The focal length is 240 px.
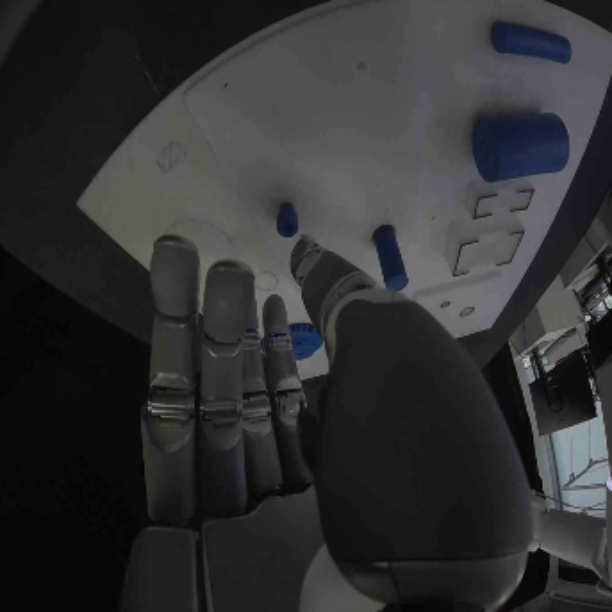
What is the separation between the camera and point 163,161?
124mm

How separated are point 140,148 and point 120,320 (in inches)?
7.27

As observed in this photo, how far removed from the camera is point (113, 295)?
0.663ft

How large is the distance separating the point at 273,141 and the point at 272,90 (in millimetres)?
23

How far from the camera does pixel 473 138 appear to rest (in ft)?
0.391

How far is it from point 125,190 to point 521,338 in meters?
1.761

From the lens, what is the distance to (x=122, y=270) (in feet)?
0.599

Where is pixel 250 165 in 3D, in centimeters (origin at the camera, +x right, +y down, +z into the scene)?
(-3.0, -6.2, 12.4)

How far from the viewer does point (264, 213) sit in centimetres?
14.9

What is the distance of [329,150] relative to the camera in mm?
123

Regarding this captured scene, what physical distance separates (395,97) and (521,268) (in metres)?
0.251

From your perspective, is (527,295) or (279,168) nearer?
(279,168)

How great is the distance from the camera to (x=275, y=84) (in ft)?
0.313

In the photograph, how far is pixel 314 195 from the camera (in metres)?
0.143

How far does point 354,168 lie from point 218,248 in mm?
111

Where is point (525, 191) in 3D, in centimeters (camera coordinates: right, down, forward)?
(16.7, -7.9, 13.4)

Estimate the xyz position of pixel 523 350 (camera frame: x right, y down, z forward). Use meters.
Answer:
(1.341, 0.172, 1.103)

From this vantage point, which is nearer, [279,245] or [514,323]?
[279,245]

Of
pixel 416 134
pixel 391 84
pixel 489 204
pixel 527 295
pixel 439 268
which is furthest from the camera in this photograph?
pixel 527 295

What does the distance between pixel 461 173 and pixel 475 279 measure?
0.425 ft

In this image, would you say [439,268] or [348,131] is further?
[439,268]

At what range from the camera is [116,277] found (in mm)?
187

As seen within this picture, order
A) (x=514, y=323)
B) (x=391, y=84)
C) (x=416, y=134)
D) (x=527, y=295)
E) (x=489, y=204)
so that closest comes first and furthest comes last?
(x=391, y=84) → (x=416, y=134) → (x=489, y=204) → (x=527, y=295) → (x=514, y=323)
